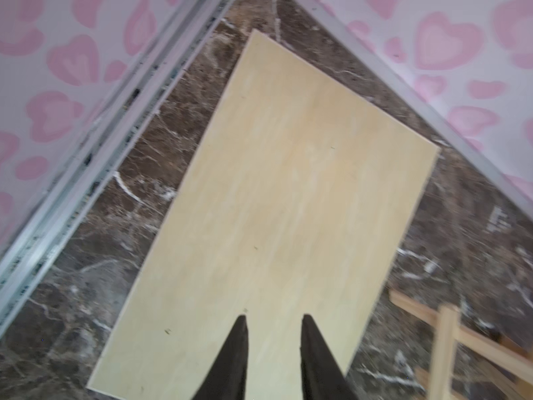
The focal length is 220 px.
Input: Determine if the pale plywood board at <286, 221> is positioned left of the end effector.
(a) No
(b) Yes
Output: (a)
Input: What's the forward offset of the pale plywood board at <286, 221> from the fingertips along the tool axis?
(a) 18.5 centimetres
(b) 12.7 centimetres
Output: (a)
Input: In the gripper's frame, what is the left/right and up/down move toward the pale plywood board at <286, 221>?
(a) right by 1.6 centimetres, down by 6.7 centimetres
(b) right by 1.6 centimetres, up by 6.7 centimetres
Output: (a)
